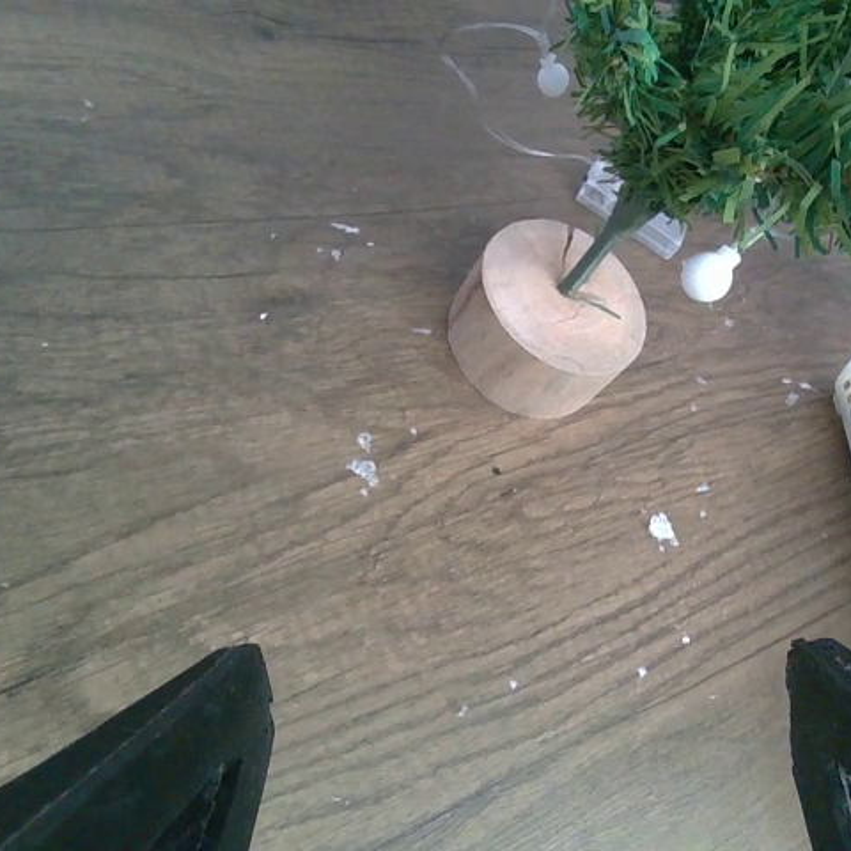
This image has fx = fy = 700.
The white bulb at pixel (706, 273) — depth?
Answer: approx. 213 mm
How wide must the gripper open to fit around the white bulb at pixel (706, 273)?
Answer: approx. 15 mm
